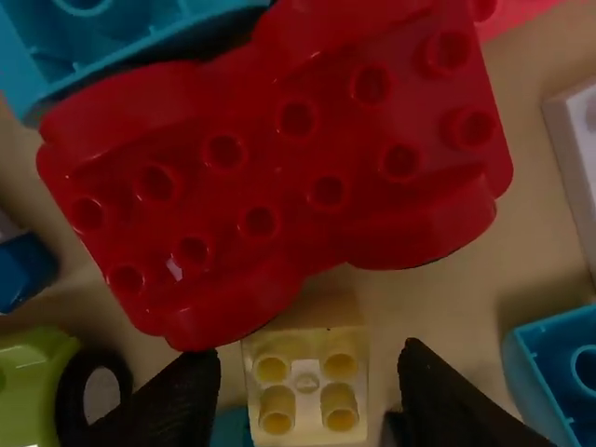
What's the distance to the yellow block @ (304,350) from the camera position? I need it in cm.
9.0 cm
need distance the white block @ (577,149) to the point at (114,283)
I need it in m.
0.119 m
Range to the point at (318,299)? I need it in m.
0.106 m
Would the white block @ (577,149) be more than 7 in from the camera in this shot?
No
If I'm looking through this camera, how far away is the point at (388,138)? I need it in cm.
7.6 cm
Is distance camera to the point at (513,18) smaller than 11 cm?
Yes
